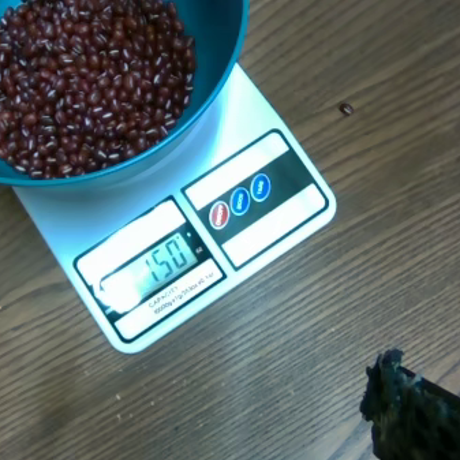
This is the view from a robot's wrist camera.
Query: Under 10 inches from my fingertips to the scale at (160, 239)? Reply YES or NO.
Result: YES
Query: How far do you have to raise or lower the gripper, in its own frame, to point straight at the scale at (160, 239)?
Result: down by 1.7 inches
